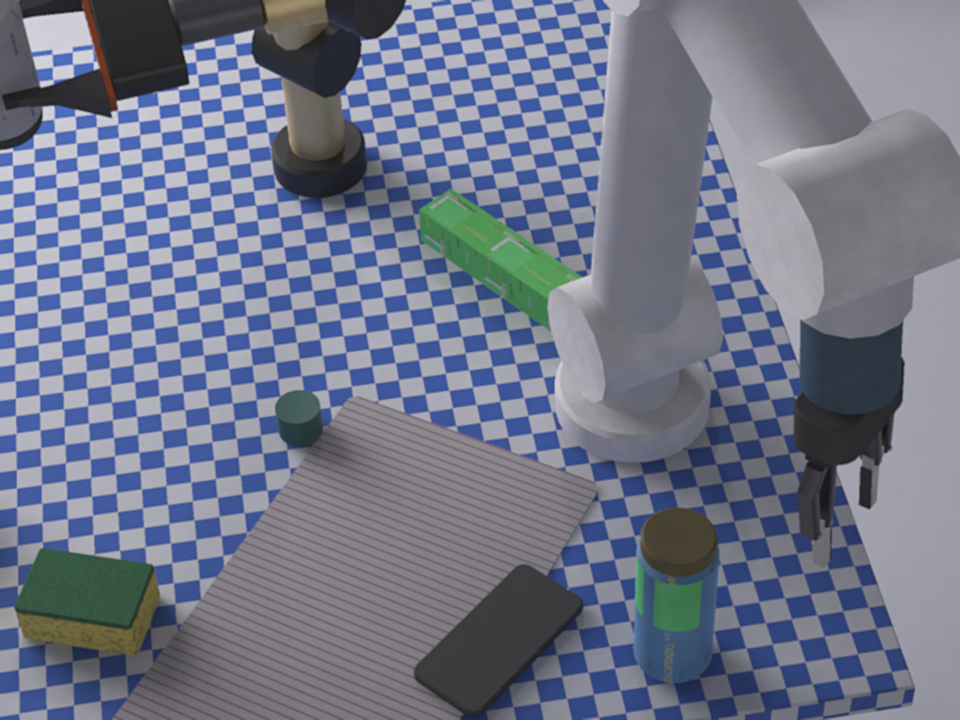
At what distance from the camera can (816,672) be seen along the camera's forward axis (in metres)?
1.66

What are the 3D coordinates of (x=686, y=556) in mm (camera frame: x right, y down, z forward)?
(151, 143, 1557)

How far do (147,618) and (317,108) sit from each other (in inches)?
21.31

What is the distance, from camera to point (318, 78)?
194.9 centimetres

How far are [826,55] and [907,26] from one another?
2413 mm

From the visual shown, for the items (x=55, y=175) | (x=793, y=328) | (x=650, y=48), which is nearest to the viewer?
(x=650, y=48)

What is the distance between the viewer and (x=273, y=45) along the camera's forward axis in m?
1.96

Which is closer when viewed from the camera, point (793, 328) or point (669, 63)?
point (669, 63)

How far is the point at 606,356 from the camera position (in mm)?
1724

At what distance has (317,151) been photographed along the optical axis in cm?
203.7

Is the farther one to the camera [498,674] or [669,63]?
[498,674]

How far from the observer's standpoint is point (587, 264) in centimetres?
198.4

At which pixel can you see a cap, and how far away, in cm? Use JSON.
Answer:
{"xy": [299, 418], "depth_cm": 182.2}

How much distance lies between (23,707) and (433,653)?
1.059 ft

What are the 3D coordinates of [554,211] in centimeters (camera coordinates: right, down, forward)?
(7.1, -14.2, 203.6)

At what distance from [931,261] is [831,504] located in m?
0.22

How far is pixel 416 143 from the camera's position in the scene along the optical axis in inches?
83.08

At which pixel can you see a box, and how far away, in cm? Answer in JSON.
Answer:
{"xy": [493, 254], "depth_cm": 193.9}

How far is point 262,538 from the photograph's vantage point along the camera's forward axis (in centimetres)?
177.2
